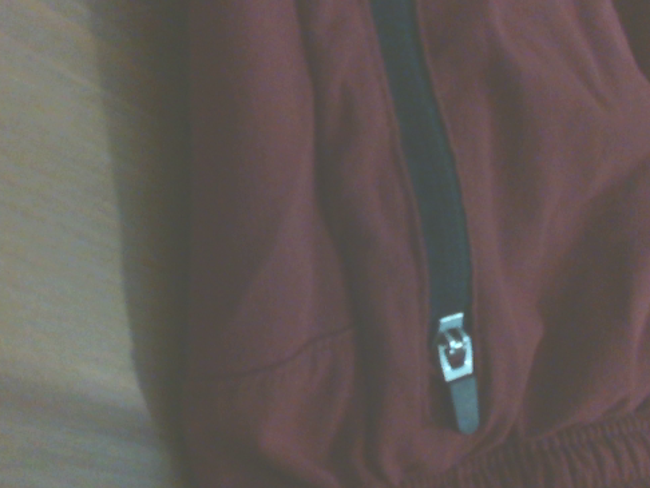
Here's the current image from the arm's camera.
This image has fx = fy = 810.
Prompt: Tell me the distance from the viewpoint to the dark zipper track at (413, 138). I need it in mm. Return JSON.
Response: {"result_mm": 128}

Prompt: Please compute the straight-line distance between the dark zipper track at (413, 138) and the point at (286, 444). I need it in mm. Return JSON.
Response: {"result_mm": 52}

Prompt: How much distance separates the camera from the point at (618, 305), in mm? Return JSON.
Response: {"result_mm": 156}

Prompt: Please tell me the depth of the point at (579, 317) as seen from the camera. I need it in mm. Return JSON.
Response: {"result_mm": 156}

